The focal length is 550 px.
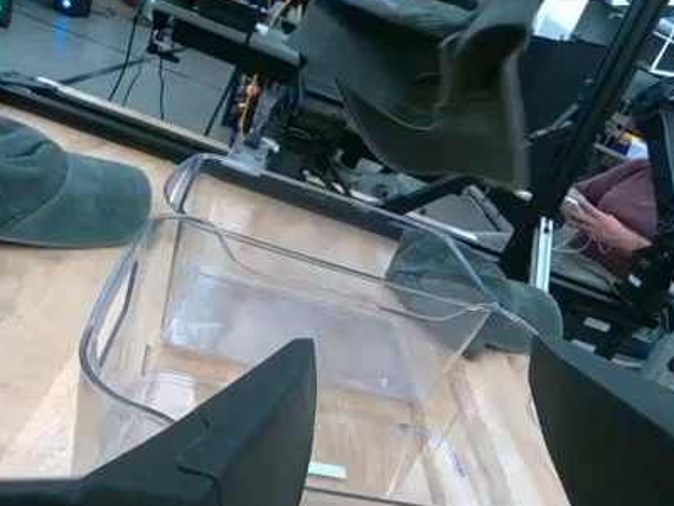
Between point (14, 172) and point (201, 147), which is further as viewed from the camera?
point (201, 147)

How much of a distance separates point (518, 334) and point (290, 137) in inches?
15.54

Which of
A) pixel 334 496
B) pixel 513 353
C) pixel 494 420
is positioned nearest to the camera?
pixel 334 496

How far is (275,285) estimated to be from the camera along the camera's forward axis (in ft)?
1.161

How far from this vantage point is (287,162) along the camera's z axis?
0.766 metres

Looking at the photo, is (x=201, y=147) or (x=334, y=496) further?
(x=201, y=147)

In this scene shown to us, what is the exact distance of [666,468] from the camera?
0.202ft

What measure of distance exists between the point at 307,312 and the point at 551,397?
282 mm

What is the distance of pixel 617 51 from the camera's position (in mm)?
680

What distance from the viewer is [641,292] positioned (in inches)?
34.37

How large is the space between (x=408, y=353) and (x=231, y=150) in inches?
19.95

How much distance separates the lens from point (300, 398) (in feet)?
0.295

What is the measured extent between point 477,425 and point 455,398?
3.2cm

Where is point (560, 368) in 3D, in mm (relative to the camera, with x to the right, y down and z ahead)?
(37, 19, 89)

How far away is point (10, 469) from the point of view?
265 millimetres

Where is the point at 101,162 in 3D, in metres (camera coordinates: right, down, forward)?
(-0.211, -0.081, 0.503)

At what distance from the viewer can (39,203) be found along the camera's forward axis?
436 mm

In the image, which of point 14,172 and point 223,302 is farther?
point 14,172

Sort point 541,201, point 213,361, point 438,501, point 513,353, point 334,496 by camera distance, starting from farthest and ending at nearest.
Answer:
1. point 541,201
2. point 513,353
3. point 213,361
4. point 438,501
5. point 334,496

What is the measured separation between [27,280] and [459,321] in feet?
1.007

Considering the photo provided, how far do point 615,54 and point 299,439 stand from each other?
0.750m

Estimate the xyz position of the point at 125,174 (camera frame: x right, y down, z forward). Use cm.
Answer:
(-19.2, -7.1, 50.8)

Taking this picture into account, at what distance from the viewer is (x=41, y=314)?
37.3cm
